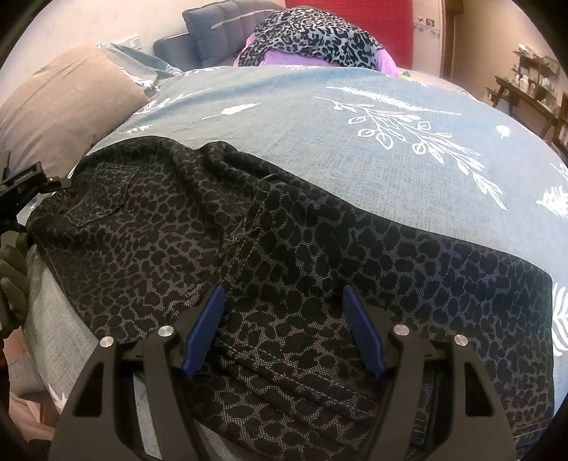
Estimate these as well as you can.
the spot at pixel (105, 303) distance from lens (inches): 4.5
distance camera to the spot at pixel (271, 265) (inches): 4.7
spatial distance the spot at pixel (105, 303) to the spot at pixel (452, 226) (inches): 11.6
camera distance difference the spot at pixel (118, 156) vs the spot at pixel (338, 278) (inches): 3.6
